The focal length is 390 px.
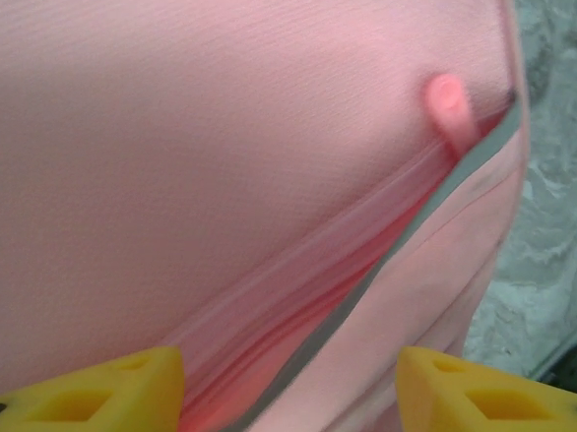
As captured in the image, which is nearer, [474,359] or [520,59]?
[474,359]

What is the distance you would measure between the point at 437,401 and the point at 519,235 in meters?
0.41

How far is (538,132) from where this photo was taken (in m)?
0.43

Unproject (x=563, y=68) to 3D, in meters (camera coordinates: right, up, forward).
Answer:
(0.327, 0.175, 0.462)

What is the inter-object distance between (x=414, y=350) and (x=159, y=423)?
0.06 m

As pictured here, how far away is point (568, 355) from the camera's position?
0.48m

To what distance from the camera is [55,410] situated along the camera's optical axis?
6.7 centimetres

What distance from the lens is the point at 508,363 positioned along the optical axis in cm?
40.2

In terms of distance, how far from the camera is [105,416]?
0.06 m

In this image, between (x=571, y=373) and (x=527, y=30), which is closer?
(x=527, y=30)

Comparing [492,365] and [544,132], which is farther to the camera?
[544,132]

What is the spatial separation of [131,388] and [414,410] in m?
0.06

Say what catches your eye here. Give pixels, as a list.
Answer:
- partly opened zip (338, 273)

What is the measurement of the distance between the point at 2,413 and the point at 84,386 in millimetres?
13

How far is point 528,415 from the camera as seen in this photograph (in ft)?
0.22

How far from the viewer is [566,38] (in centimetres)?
46.4

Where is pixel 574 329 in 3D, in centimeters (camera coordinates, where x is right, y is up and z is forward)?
(36.4, -14.4, 48.8)

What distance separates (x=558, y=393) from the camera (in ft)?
0.22
